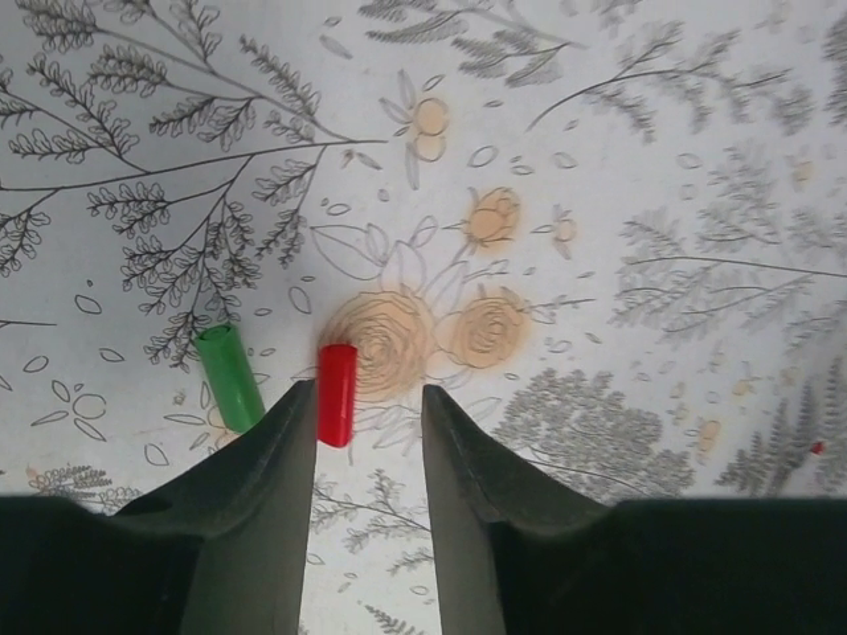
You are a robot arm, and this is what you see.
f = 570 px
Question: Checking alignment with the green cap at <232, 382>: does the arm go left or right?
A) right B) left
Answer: B

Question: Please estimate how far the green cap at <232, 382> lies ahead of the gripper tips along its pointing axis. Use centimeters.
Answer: 0.8 centimeters

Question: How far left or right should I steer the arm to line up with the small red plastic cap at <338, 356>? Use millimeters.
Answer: 11 millimeters left

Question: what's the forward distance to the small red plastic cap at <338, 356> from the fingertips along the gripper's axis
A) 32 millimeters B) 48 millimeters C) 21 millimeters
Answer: C

